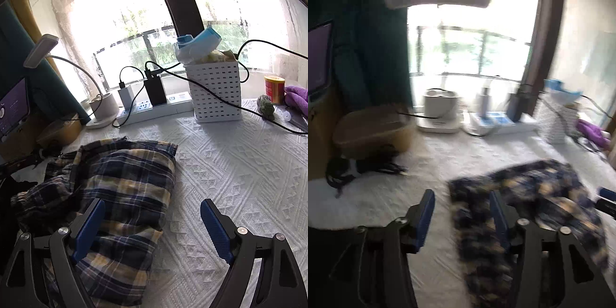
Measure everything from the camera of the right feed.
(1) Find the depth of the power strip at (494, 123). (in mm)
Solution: About 337 mm.
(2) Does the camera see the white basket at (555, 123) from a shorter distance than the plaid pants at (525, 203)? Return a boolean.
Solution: False
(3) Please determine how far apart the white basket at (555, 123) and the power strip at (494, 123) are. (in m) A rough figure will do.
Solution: About 0.16 m.
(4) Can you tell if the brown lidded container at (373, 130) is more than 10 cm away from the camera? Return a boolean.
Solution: True
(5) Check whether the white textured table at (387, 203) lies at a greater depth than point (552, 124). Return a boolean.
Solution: False
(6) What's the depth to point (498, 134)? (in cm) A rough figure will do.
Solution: About 35 cm.
